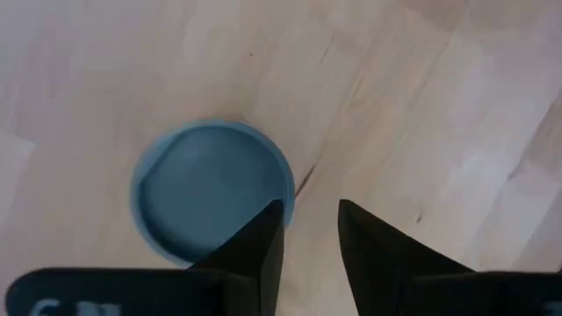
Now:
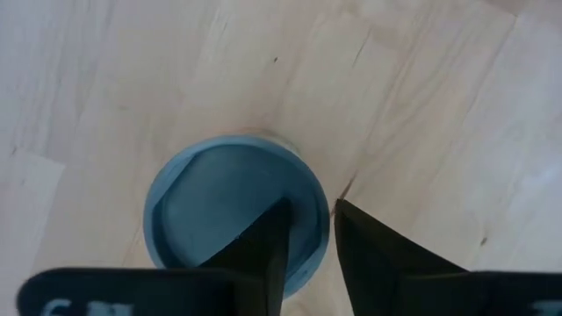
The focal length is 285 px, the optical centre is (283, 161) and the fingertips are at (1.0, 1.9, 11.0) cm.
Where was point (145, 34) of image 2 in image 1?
[129, 29]
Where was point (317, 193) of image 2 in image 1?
[288, 177]
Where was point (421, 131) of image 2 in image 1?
[374, 124]
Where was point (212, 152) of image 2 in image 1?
[194, 134]
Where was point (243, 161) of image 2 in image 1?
[226, 145]
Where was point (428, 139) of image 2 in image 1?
[379, 131]
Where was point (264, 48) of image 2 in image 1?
[241, 44]
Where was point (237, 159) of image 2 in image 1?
[220, 142]
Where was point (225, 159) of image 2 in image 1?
[210, 142]
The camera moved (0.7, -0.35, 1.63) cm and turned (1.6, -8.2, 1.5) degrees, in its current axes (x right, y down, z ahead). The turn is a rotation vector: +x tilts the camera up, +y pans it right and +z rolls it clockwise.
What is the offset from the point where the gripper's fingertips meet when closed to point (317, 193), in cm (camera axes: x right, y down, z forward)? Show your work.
Match in image 1: (288, 177)
Lens distortion: small
Corrected for the turn = (288, 177) rotated by (-1.6, 8.2, -1.5) degrees = (330, 185)
Parallax in x = 330 - 317 = 13 px
Pixels from centre = 330 - 283 = 47 px
Depth = (focal length × move right - pixels from centre × move ahead) / parallax = (285 × 0.7 - 47 × 1.63) / 13 = (199.5 - 76.61) / 13 = 122.89 / 13 = 9.5 cm
Right of the camera = (x - centre x) × depth / focal length = (317 - 283) × 9.5 / 285 = 1.1 cm
Down from the camera = (y - centre y) × depth / focal length = (193 - 161) × 9.5 / 285 = 1.1 cm
Offset = (right, down, depth) - fingertips = (1.1, 1.1, 9.5) - (1.0, 1.9, 11.0) = (0.1, -0.8, -1.5) cm
Between the fingers? maybe
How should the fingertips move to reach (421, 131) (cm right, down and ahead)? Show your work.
Match in image 1: (374, 124)
Lens distortion: small
Corrected for the turn = (374, 124) rotated by (-1.6, 8.2, -1.5) degrees = (420, 127)
Parallax in y = 127 - 131 = -4 px, too small to triangulate
Depth ≈ 14.4 cm
Right of the camera = (x - centre x) × depth / focal length = (421 - 283) × 14.4 / 285 = 7.0 cm
Down from the camera = (y - centre y) × depth / focal length = (131 - 161) × 14.4 / 285 = -1.5 cm
Offset = (right, down, depth) - fingertips = (7.0, -1.5, 14.4) - (1.0, 1.9, 11.0) = (6.0, -3.4, 3.4) cm
Between the fingers? no
